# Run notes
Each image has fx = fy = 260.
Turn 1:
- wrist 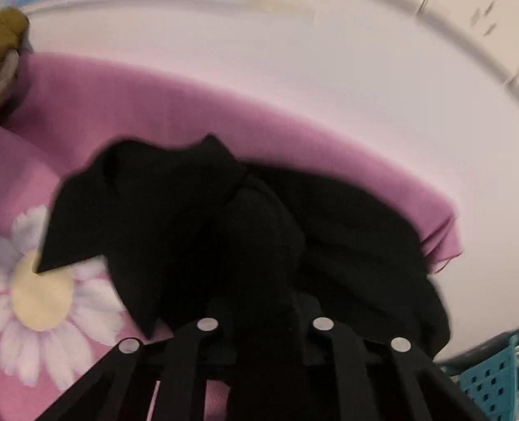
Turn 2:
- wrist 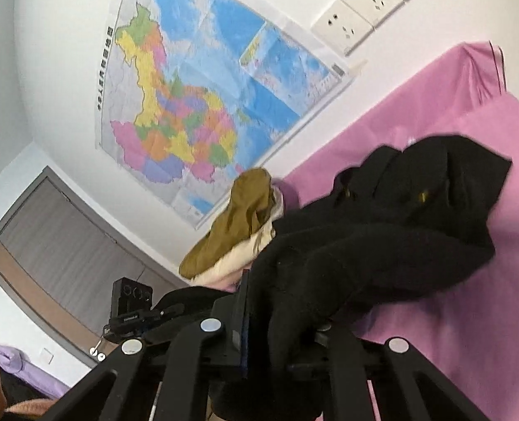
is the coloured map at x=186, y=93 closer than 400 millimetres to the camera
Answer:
no
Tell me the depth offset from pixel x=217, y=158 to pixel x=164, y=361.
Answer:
-700 millimetres
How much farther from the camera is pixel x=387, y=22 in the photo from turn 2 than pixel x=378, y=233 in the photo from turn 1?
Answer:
143 millimetres
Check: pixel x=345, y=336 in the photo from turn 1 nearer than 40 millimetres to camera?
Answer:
no
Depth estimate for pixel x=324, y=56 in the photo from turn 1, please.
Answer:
159 millimetres
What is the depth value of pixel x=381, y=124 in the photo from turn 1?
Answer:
178 millimetres
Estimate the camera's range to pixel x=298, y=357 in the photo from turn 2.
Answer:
72 millimetres
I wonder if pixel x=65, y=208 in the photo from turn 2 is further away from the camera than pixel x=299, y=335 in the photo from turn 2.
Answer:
yes
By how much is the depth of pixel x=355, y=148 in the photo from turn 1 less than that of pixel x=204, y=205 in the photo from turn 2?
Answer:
793 millimetres
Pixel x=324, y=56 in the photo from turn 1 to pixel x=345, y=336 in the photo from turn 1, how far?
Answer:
179 millimetres
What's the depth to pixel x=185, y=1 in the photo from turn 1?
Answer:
151 millimetres
